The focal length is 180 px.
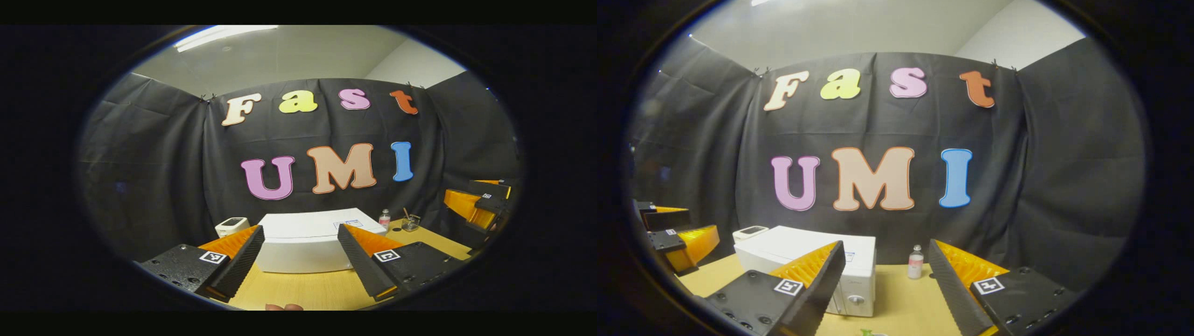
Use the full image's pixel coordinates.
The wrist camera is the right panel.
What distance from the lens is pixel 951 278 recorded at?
84 millimetres

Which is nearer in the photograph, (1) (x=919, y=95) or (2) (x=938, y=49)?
(1) (x=919, y=95)

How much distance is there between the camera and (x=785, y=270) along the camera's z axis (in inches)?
3.03

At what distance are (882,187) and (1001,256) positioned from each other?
0.843 metres

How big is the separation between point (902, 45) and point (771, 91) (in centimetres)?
152.5

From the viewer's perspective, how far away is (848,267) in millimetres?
359

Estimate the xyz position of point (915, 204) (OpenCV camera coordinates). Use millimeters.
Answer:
(93, 187, 759)

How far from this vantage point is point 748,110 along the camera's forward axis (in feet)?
2.509

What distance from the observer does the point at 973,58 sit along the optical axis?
1267 millimetres

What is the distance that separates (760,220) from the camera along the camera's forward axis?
0.722 m

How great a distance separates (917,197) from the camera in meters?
0.761

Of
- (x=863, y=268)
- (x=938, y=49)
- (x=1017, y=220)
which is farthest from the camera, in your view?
(x=938, y=49)

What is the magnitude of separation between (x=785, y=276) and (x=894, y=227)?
0.719 metres

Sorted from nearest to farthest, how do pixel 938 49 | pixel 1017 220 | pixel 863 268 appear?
pixel 863 268
pixel 1017 220
pixel 938 49

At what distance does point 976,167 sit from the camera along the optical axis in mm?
771

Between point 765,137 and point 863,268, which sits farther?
point 765,137

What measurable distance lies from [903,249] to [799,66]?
1379 millimetres

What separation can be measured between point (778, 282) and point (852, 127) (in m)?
0.786

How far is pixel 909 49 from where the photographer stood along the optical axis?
156.2 cm

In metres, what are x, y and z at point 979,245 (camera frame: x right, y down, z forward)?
(0.456, 0.471, 0.765)

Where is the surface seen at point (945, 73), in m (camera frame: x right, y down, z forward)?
(0.282, -0.594, 0.799)

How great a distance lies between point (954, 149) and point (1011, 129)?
36.0cm

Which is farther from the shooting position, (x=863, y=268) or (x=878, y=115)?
(x=878, y=115)
